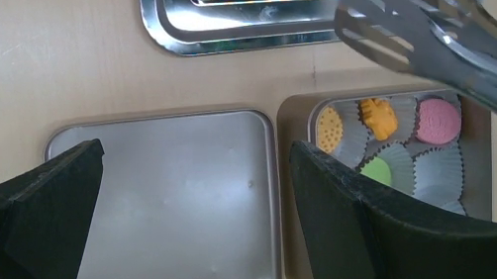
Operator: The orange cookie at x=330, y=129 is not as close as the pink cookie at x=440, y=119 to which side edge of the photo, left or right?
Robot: Right
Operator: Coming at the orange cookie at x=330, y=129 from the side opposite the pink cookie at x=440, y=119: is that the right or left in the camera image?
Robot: Left
